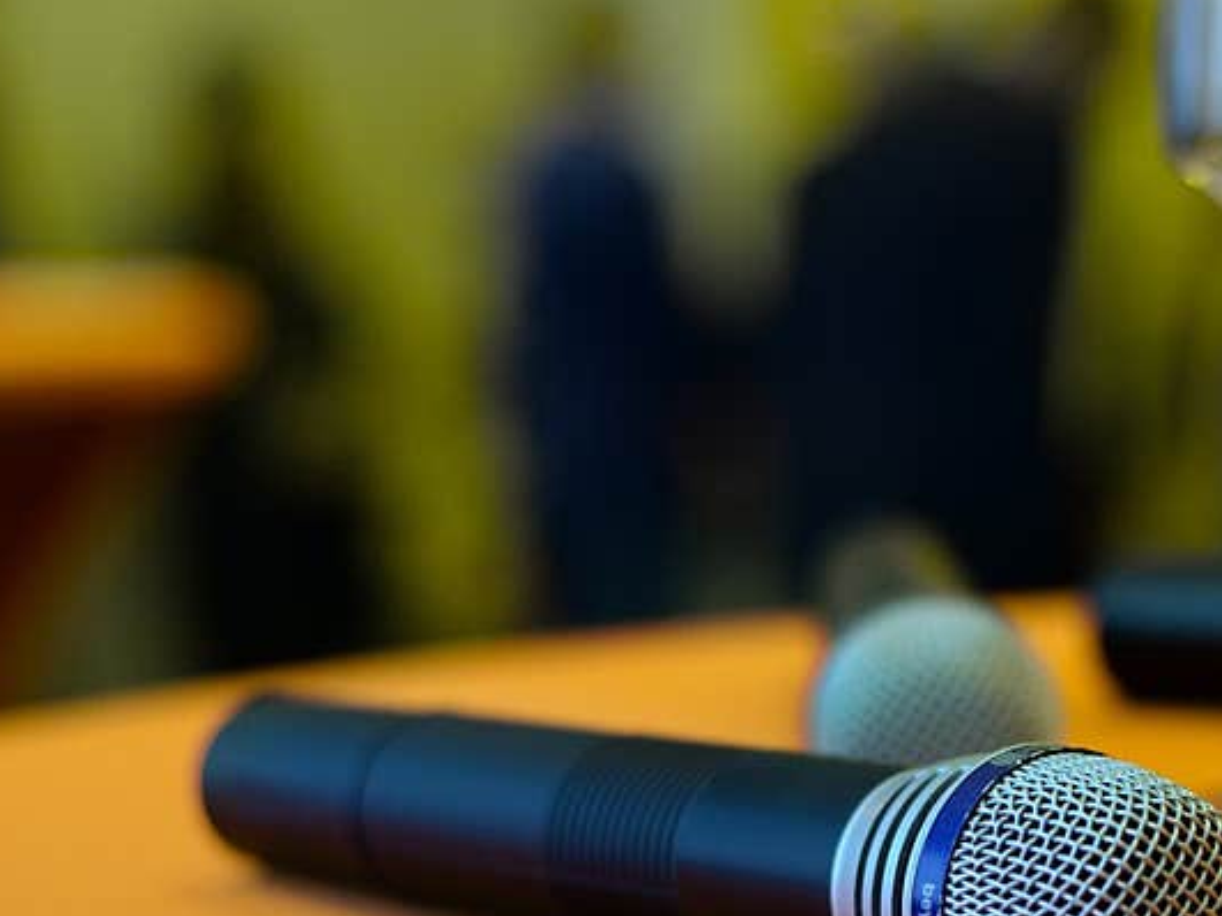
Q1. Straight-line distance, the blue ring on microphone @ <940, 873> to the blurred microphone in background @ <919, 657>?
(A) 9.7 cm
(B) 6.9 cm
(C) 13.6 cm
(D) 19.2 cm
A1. (D)

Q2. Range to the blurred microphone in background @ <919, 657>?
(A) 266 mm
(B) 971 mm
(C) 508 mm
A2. (B)

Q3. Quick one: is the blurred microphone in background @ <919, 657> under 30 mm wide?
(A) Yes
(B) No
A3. (B)

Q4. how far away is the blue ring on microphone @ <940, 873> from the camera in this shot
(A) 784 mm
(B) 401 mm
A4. (A)

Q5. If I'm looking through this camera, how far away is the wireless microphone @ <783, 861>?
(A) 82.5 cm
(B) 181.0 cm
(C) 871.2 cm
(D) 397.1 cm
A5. (A)

